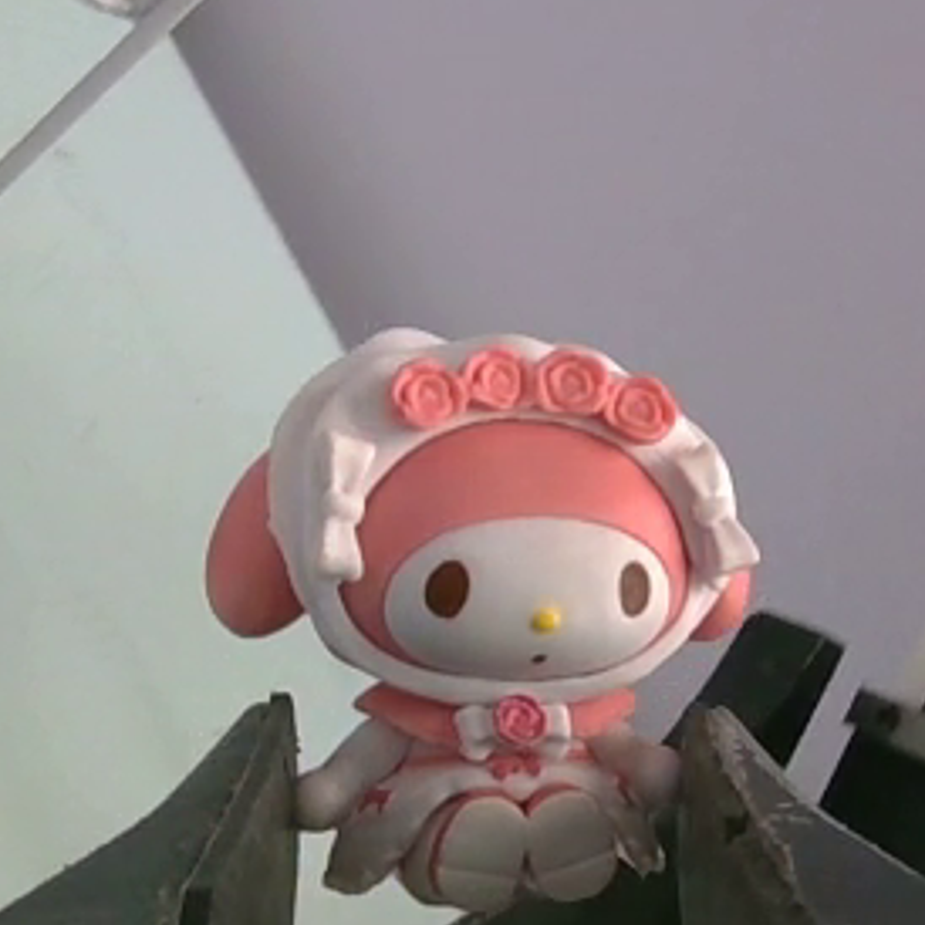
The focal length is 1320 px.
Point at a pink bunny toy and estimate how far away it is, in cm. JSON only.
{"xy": [494, 521], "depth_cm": 13.0}
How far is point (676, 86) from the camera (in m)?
0.773
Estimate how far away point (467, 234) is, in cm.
83.6
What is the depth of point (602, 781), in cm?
14.3
